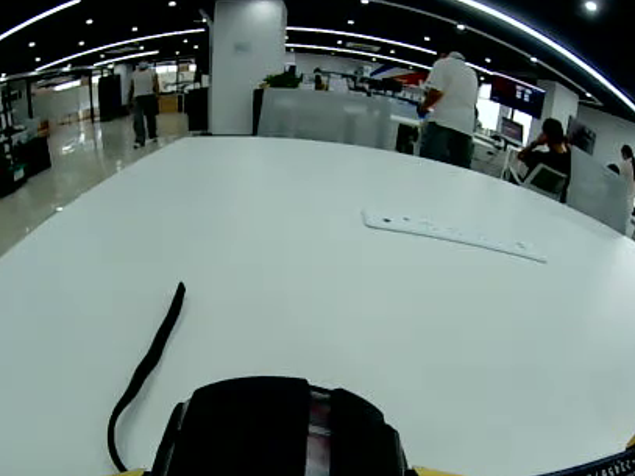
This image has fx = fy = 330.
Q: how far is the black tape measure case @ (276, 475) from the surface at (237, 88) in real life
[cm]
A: 575.1
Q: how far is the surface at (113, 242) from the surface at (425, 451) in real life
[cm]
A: 34.3
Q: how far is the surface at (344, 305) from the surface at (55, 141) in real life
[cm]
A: 609.3
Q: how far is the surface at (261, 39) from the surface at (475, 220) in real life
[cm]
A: 561.6
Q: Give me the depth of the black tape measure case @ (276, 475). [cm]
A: 5.9
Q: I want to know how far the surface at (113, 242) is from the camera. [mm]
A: 307
